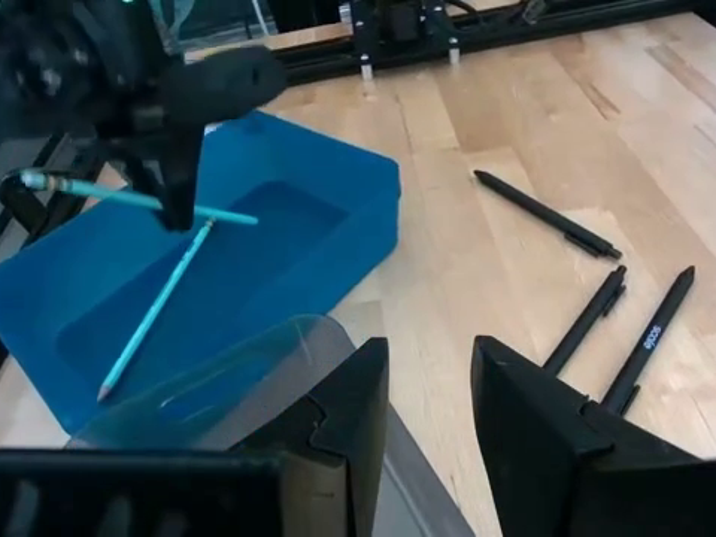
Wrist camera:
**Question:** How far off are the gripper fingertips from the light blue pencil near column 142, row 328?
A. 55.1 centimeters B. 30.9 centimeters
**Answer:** B

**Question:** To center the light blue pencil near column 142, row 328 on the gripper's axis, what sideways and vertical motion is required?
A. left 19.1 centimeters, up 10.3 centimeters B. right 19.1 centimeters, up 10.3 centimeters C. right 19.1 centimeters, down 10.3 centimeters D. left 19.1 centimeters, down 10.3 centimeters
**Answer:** D

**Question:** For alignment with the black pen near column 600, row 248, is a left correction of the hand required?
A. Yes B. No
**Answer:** B

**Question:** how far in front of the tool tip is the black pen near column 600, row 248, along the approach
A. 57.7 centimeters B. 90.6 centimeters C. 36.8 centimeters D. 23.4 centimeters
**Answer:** D

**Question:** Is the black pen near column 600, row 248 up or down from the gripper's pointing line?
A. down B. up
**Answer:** A

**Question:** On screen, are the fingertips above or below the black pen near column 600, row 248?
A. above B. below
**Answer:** B

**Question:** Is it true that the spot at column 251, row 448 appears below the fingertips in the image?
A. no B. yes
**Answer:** B

